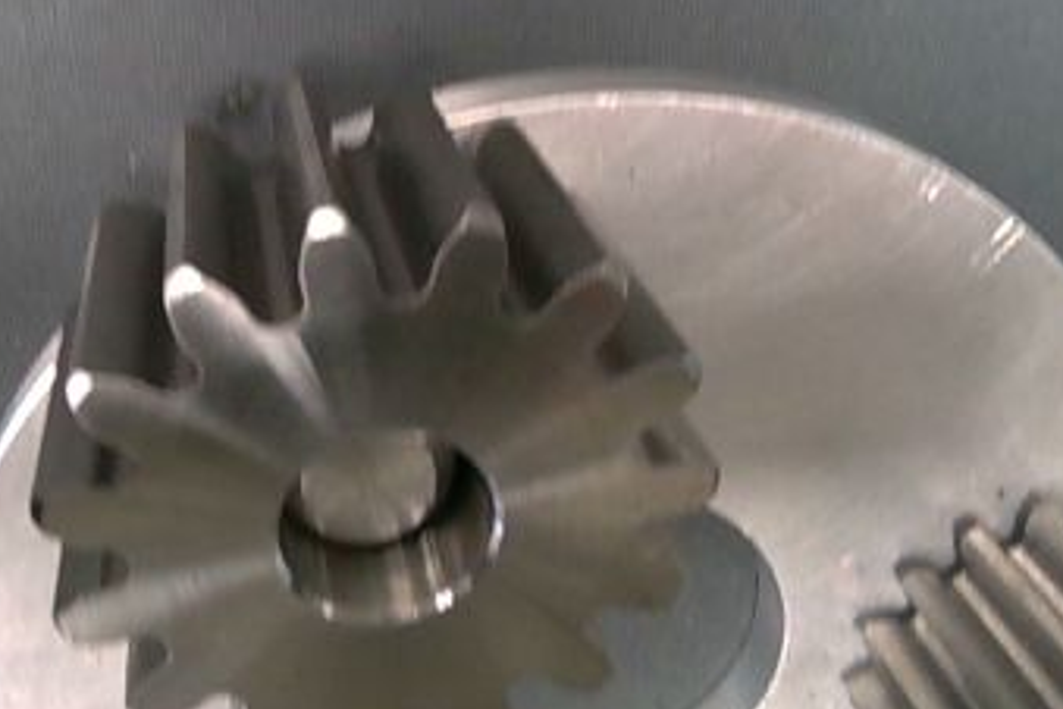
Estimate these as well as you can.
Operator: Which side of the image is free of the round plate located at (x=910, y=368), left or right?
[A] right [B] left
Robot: [B] left
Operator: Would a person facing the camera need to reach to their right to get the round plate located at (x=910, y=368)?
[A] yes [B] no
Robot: [B] no
